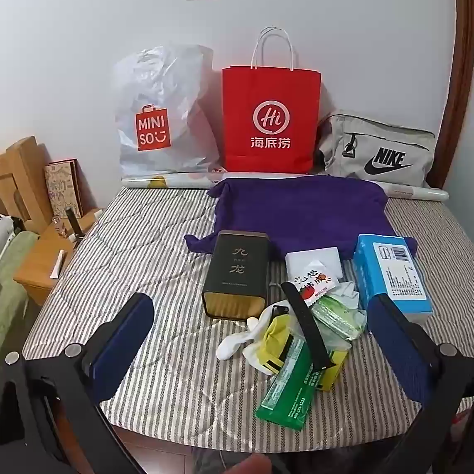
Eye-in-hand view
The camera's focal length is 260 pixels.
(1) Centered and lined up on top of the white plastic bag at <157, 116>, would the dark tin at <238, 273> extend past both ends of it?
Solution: no
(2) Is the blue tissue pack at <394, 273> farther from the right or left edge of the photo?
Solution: left
